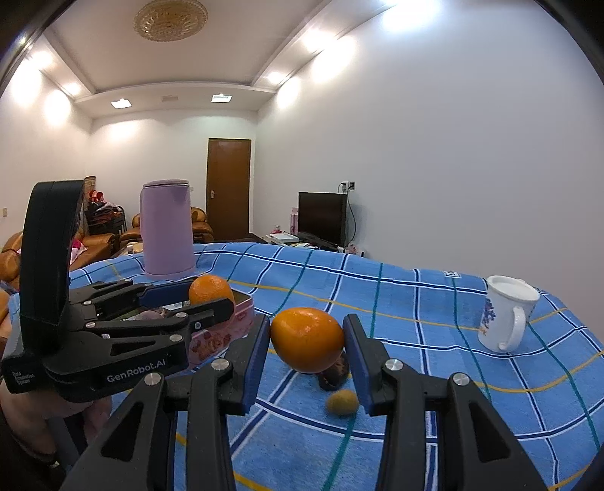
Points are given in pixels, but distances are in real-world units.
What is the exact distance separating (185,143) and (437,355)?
4.716 meters

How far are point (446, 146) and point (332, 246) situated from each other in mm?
1225

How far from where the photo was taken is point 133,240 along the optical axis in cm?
269.7

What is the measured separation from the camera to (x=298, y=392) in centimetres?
20.6

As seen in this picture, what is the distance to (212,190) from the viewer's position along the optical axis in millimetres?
4049

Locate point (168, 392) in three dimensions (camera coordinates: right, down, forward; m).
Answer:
(-0.047, 0.046, 0.060)

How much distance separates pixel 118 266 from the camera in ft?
1.483

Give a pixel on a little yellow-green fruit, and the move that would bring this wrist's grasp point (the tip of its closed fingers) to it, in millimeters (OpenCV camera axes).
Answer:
[342,401], offset (32, 87, 45)

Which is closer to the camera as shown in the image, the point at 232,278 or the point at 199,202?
the point at 232,278

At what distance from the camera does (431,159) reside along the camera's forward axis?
1182mm

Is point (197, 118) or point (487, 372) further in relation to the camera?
point (197, 118)

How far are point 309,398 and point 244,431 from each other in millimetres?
74

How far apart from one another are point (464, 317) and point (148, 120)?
5064 millimetres

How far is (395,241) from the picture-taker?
1.542 m

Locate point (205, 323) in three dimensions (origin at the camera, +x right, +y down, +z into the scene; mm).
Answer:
(-66, 42, 141)

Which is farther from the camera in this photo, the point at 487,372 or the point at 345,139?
the point at 345,139

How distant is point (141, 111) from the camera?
2923 millimetres

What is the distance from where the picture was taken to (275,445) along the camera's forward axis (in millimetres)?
140
